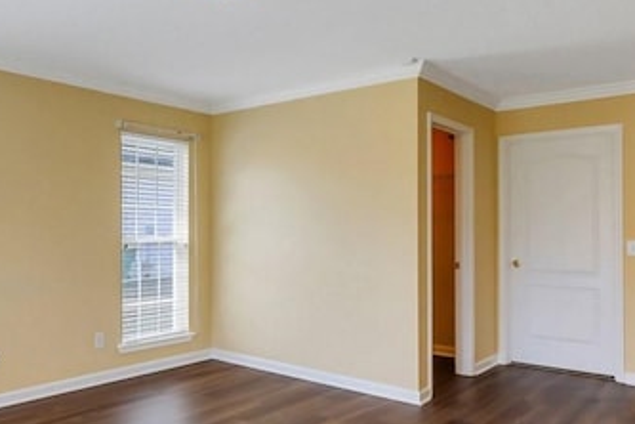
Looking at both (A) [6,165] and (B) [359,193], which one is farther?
(B) [359,193]

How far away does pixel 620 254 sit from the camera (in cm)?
535

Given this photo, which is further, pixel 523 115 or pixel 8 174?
pixel 523 115

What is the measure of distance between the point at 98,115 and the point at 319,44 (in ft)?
6.22

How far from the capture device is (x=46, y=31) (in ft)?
11.0

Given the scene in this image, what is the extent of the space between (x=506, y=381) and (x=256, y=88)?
3.24m

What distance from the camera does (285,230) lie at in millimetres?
5144

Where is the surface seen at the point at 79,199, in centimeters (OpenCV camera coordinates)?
(-189, -10, 431)

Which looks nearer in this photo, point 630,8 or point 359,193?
point 630,8

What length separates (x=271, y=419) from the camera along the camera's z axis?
3865mm

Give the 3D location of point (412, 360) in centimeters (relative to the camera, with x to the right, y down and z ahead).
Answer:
(66, 109, 442)

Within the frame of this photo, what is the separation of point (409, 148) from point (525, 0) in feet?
4.50

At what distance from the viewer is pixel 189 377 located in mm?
4810

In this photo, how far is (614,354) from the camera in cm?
536

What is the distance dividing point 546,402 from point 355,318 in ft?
4.83

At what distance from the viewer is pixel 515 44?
4.13 m

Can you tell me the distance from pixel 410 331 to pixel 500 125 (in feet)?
7.90

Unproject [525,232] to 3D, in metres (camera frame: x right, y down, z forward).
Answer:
(1.84, 0.20, 5.76)

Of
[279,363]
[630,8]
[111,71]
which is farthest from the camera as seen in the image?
[279,363]

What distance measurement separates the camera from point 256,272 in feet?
17.4

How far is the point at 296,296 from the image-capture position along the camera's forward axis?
505 cm

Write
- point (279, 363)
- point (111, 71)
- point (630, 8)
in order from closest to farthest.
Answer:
point (630, 8) → point (111, 71) → point (279, 363)

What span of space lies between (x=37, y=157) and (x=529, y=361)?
15.4 feet
